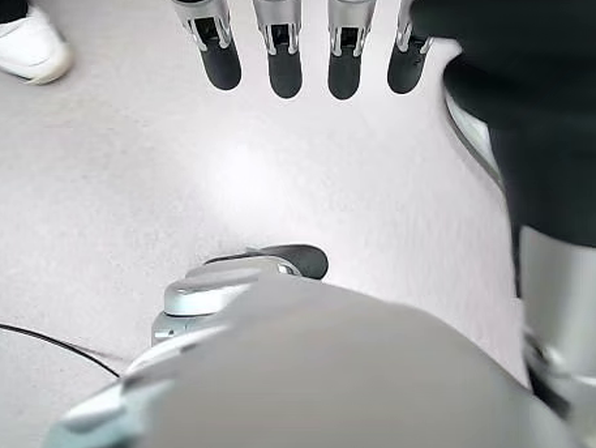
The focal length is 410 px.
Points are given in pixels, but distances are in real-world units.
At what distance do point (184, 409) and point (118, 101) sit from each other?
1.920 ft

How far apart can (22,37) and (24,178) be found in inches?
7.03

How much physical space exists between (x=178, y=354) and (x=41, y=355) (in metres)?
0.506

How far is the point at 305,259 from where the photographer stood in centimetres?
55.0

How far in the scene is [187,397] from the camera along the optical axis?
11.7 cm

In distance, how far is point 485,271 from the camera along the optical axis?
668 mm

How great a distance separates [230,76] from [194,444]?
0.435 feet

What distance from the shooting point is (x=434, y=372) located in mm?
110

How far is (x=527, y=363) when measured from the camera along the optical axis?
0.089m

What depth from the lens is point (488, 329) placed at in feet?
2.142

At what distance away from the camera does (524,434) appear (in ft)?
0.282

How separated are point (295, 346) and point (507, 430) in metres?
0.064

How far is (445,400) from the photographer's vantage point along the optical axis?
0.099 m

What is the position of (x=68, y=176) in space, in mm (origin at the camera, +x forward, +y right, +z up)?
(583, -310, 65)

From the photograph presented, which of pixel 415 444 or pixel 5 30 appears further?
pixel 5 30

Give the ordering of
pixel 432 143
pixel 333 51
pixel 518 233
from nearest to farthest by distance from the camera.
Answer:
pixel 518 233 → pixel 333 51 → pixel 432 143

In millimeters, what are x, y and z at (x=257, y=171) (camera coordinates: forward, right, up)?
(622, -60, 79)

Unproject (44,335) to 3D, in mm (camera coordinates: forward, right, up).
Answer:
(557, -322, -142)

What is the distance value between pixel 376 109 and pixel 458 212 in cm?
22.3

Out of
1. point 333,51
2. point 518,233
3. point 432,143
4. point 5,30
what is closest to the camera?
point 518,233

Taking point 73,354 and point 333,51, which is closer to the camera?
point 333,51

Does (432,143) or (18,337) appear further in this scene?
(432,143)

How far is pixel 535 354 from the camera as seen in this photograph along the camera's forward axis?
3.22 inches
